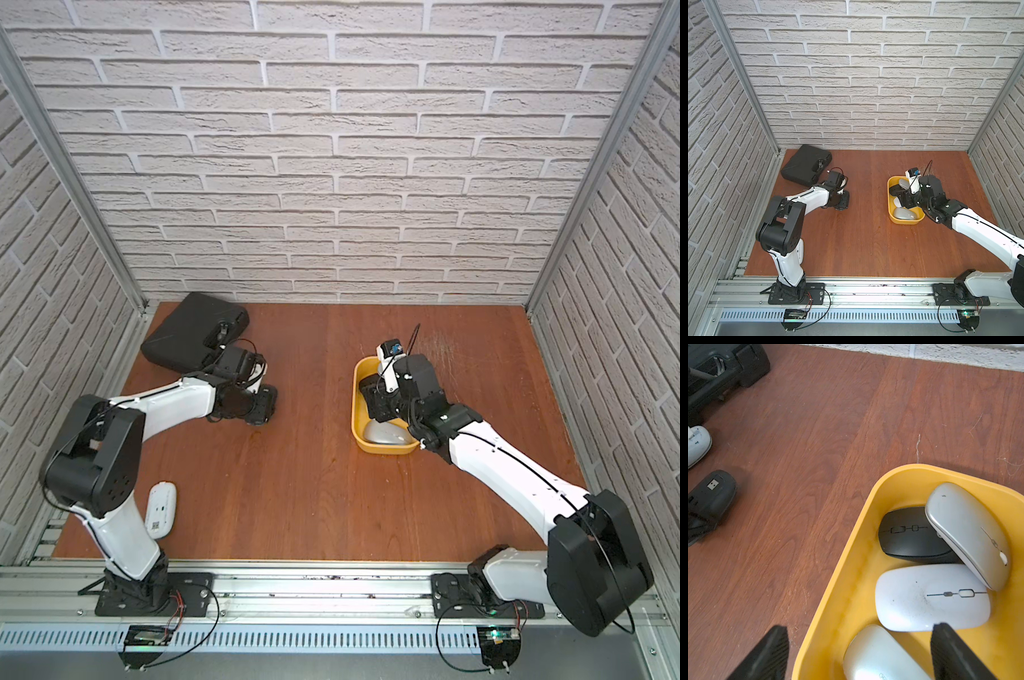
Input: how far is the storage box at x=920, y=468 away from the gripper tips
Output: 17.9 centimetres
